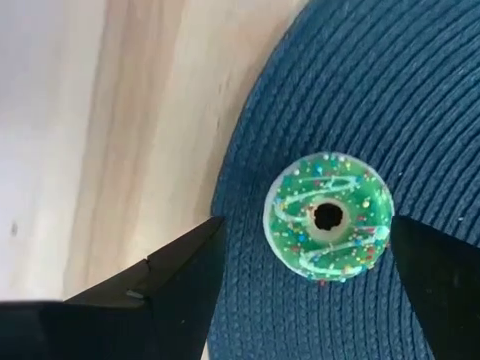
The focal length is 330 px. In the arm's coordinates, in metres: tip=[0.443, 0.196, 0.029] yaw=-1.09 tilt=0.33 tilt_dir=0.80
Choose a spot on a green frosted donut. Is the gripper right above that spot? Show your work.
Green frosted donut: at (328, 214)
Spot straight below the gripper: (316, 225)
Error right in the image ≈ 0.005 m
Error up in the image ≈ 0.004 m
Image right, in the arm's axes = (cos(yaw), sin(yaw)) = (cos(-1.09), sin(-1.09)) = (0.462, -0.887)
Image up, in the arm's axes = (-sin(yaw), cos(yaw)) = (0.887, 0.462)
Move = error right * image right + error up * image up = 0.005 * (0.462, -0.887) + 0.004 * (0.887, 0.462) = (0.006, -0.003) m
Target = tip + move = (0.443, 0.196) + (0.006, -0.003) = (0.449, 0.193) m
Distance to move = sqrt(0.006^2 + (-0.003)^2) = 0.007 m
Lined up (within 0.02 m)? 0.007 < 0.02, so yes
